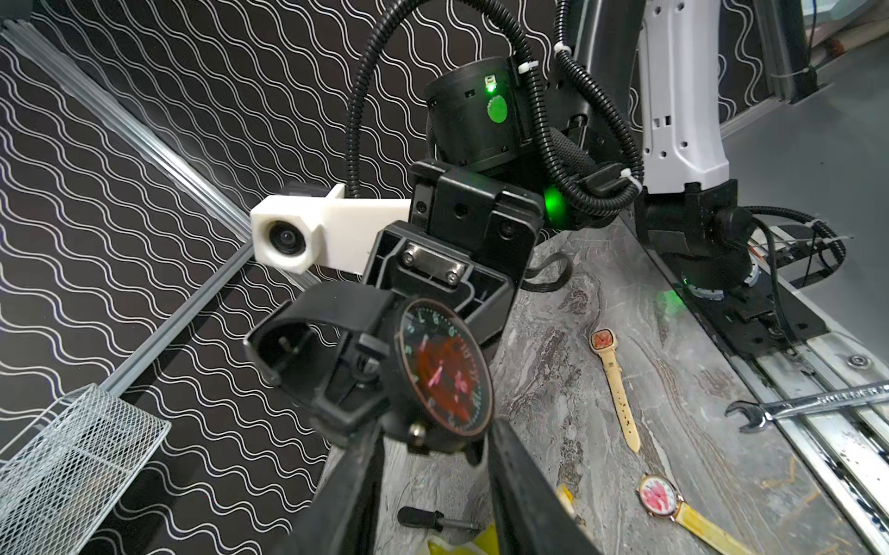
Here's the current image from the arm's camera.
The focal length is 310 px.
- What forward advance puts the fingertips level with the watch dial @ (x=659, y=500), in mm? No need to be exact.
- about 99 millimetres
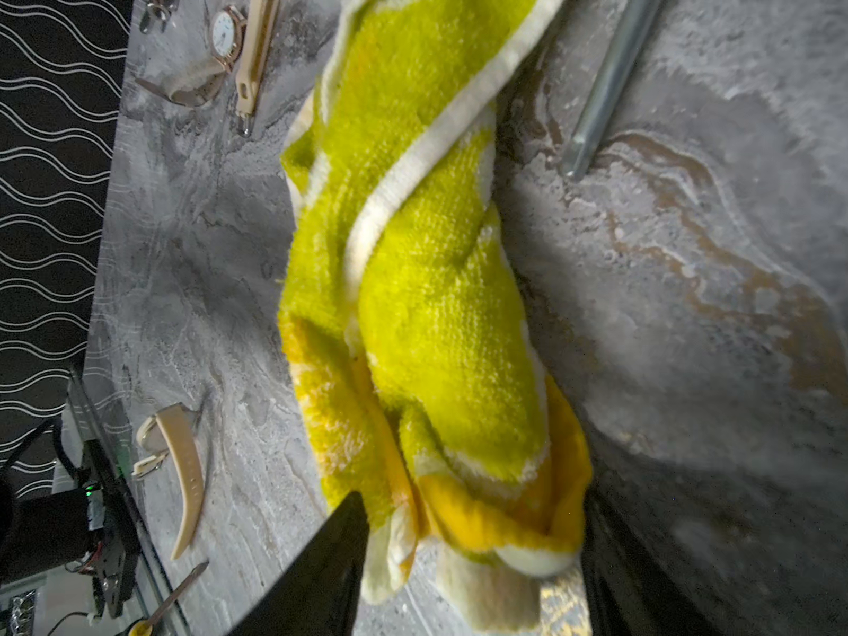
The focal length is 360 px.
- What forward advance puts the fingertips level with the white-dial watch @ (x=226, y=41), in mm? No need to be exact.
- about 247 millimetres
